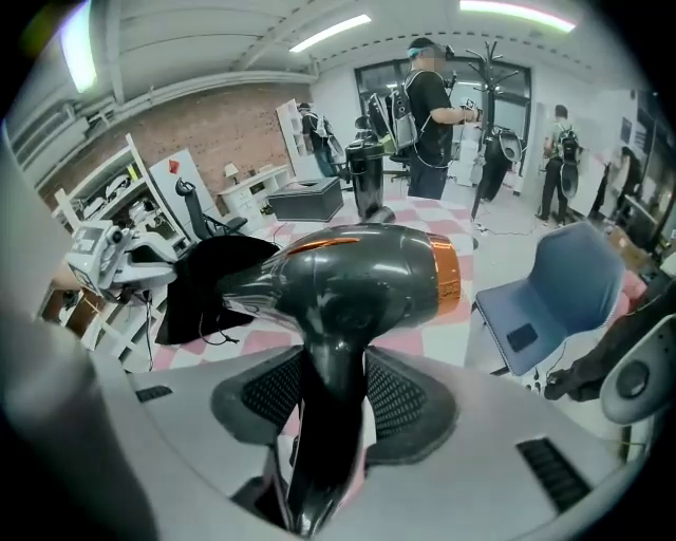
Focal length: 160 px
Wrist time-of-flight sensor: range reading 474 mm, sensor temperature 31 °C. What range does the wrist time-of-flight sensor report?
474 mm
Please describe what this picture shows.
A wide-angle view shows a dark hair dryer with orange trim held in front of a gripper, above a pink and white checked table in a bright room where several people are standing among chairs, shelves and equipment.
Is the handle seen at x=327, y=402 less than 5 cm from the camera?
no
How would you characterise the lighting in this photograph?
Bright, from overhead lights
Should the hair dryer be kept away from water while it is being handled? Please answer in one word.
Yes
